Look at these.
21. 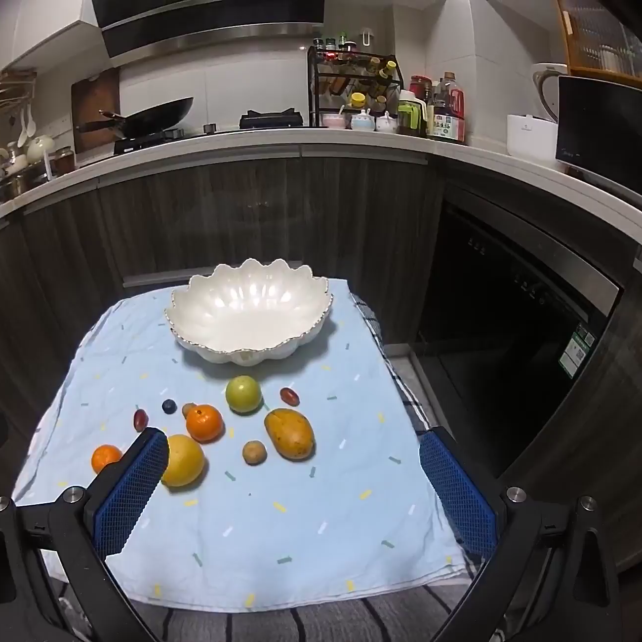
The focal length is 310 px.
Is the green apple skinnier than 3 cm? no
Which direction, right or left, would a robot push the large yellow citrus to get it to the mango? right
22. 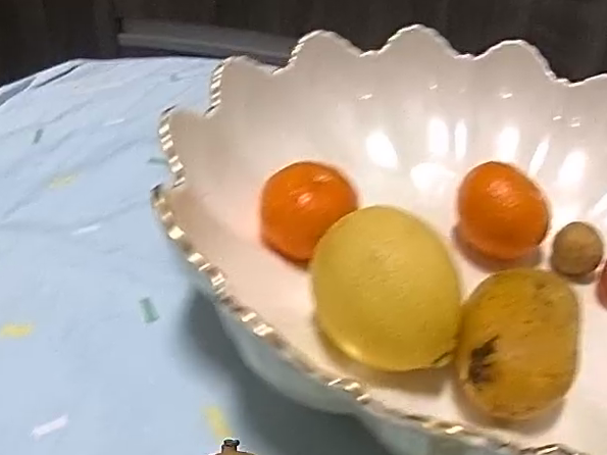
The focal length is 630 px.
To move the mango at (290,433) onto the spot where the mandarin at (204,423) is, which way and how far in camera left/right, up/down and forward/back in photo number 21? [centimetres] left: 10.4 cm, up: 0.5 cm, forward: 1.7 cm
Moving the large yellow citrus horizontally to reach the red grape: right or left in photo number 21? right
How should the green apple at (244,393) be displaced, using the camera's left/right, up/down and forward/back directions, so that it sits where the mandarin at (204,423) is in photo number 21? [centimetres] left: 4.5 cm, down: 3.3 cm, back: 3.2 cm
